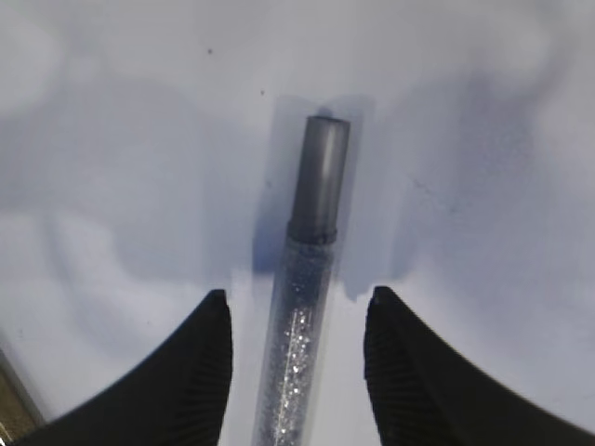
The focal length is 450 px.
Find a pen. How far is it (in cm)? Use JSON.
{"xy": [303, 308], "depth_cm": 12.9}
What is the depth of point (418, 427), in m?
0.08
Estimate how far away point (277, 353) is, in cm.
13.4
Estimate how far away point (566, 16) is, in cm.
11.6
